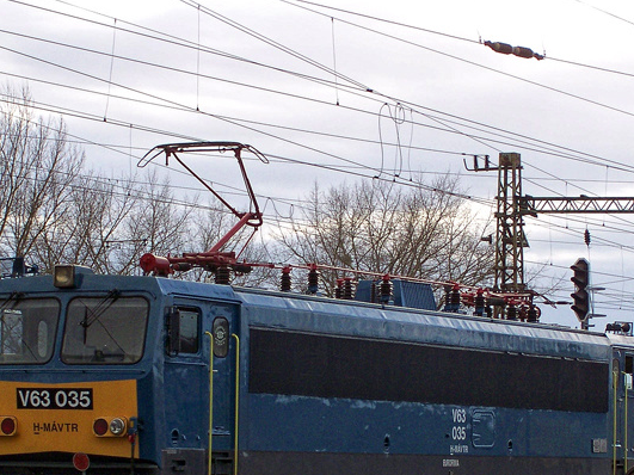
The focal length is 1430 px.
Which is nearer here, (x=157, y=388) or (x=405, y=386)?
(x=157, y=388)

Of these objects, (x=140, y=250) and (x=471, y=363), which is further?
(x=140, y=250)

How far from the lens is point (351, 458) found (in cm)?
1999

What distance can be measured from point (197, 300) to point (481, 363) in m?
6.74

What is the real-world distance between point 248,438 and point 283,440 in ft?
2.34

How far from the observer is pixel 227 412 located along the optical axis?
59.2 feet

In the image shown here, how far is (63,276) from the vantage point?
58.9 ft

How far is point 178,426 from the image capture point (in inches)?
675

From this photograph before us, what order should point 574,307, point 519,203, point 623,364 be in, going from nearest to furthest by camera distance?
point 623,364 → point 574,307 → point 519,203

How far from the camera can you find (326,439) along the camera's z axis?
1956 centimetres

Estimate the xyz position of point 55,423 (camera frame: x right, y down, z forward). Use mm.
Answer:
(-3202, 2272, 17401)

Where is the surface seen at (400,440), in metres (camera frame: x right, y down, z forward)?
(1.24, 3.01, 21.04)

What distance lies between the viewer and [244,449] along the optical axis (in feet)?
59.5

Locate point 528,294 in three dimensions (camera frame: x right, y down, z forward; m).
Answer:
(3.77, 1.02, 25.55)

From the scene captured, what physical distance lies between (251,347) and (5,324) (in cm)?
319

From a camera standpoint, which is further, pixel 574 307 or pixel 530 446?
pixel 574 307

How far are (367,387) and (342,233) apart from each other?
110 ft

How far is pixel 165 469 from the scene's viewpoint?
55.3ft

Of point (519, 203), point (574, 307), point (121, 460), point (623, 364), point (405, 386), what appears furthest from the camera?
point (519, 203)

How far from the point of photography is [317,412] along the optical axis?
19410 mm

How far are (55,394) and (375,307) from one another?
18.0ft

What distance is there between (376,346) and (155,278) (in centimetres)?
449

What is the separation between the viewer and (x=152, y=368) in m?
17.0
